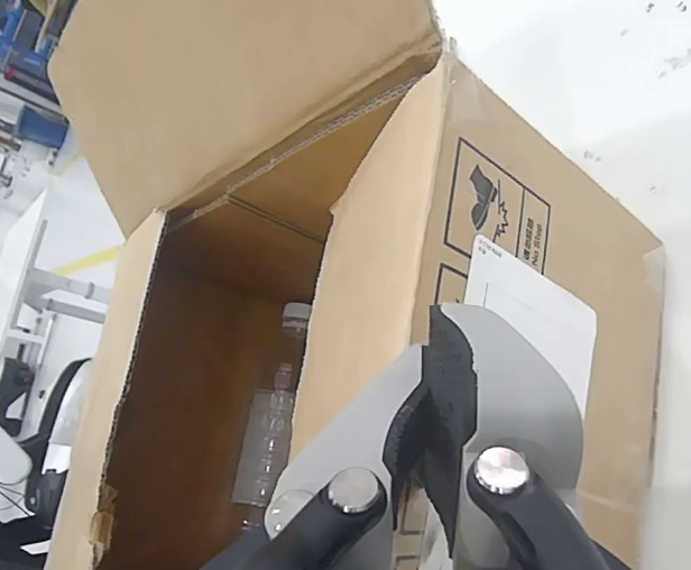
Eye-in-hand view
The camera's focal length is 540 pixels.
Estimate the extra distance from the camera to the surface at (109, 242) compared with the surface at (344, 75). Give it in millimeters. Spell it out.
three thousand five hundred eighty-two millimetres
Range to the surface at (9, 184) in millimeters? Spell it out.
five thousand seven hundred sixty-seven millimetres
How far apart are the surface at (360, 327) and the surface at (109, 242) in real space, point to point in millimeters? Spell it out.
three thousand nine hundred thirty-eight millimetres
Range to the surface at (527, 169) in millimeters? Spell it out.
one hundred seventy millimetres
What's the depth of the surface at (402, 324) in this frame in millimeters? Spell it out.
one hundred thirty-six millimetres
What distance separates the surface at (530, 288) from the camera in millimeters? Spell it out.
one hundred sixty-seven millimetres
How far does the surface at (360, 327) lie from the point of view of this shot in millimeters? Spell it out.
one hundred fifty-seven millimetres
